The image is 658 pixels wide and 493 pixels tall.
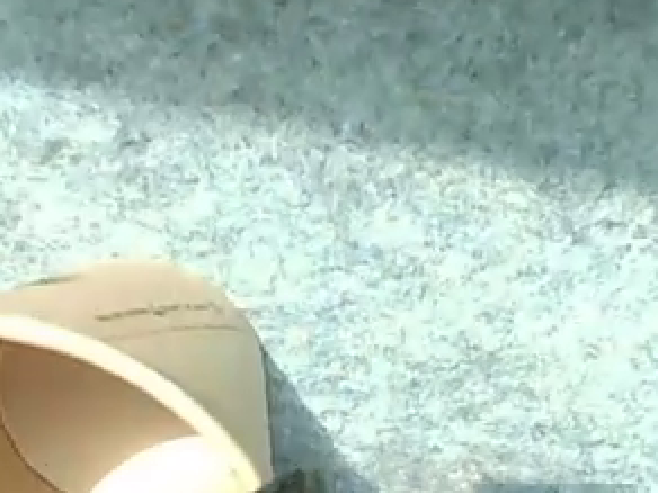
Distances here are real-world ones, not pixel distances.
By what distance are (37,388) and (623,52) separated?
13.2 centimetres

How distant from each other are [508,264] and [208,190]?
6.0 centimetres

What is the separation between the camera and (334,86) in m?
0.195

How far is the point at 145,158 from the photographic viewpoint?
0.646ft

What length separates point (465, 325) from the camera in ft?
0.662

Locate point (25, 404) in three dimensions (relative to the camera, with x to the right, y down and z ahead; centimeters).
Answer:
(-6.1, 3.2, 20.7)

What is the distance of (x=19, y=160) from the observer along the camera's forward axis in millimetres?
197

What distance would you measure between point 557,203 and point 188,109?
73 mm

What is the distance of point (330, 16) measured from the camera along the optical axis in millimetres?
193

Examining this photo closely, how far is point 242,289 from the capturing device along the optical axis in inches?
7.89

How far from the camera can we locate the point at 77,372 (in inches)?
8.13

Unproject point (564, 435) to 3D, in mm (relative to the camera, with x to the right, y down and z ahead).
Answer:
(49, 39, 206)

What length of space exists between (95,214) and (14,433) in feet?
0.160

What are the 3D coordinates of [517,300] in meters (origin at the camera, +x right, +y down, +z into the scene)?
(0.038, 0.011, 0.201)

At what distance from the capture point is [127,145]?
0.645ft

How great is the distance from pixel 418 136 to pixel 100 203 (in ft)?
0.203

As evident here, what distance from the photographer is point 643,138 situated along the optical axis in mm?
197
